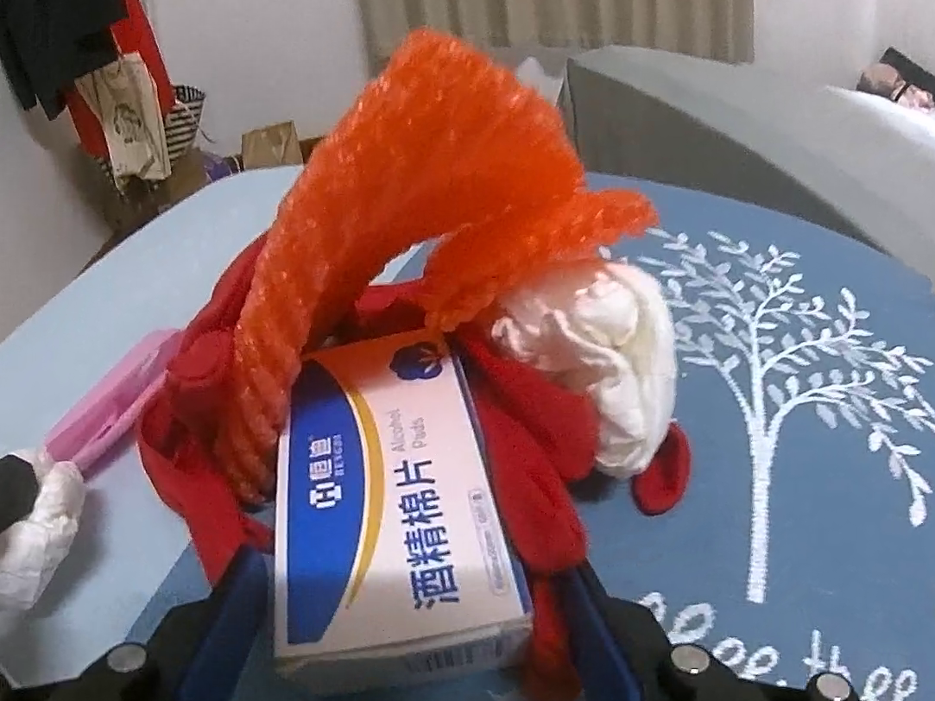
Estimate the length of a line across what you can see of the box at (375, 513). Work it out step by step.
True span ≈ 5.2 cm
Edge pixels: (274, 526), (494, 499)
Span in the image = √((494 − 274)² + (526 − 499)²) = 222 px
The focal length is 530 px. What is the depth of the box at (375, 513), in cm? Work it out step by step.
Distance = focal length × true span / span in the image = 530 × 5.2 / 222 = 12.4 cm
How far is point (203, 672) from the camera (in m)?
0.08
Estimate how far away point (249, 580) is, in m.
0.10
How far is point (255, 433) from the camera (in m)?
0.14
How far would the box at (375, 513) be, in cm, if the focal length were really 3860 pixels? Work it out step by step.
Distance = focal length × true span / span in the image = 3860 × 5.2 / 222 = 90.4 cm
